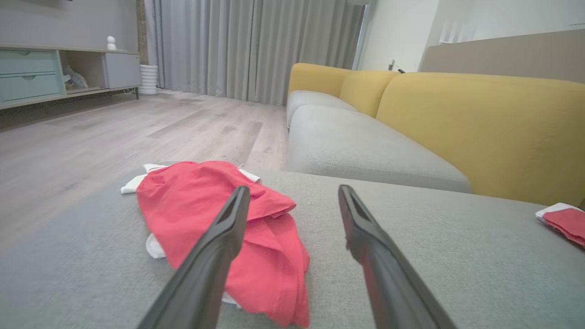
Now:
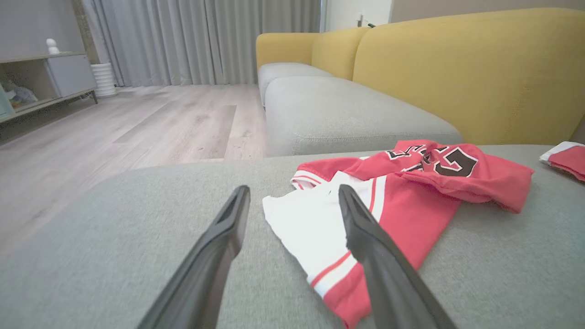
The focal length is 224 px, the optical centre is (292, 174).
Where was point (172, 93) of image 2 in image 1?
[206, 102]
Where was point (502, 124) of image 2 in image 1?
[511, 180]
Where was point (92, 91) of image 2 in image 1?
[136, 88]
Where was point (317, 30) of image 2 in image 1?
[350, 67]
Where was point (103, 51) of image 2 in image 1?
[153, 55]
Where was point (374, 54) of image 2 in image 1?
[399, 97]
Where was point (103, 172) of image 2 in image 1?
[133, 161]
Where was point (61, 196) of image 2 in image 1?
[92, 175]
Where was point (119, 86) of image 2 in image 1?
[160, 87]
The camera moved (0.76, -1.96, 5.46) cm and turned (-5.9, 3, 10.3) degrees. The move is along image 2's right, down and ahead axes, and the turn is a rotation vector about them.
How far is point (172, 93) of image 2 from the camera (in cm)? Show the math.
In image 1: (206, 102)
Lens distortion: small
With the camera's turn undone = (206, 102) rotated by (5.9, -3, -10.3) degrees = (174, 93)
Parallax in x = 174 - 172 = 2 px, too small to triangulate
Depth ~ 269.2 cm
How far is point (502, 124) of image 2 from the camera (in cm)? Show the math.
In image 1: (511, 180)
Lens distortion: too large to triangulate
Depth ~ 62.0 cm
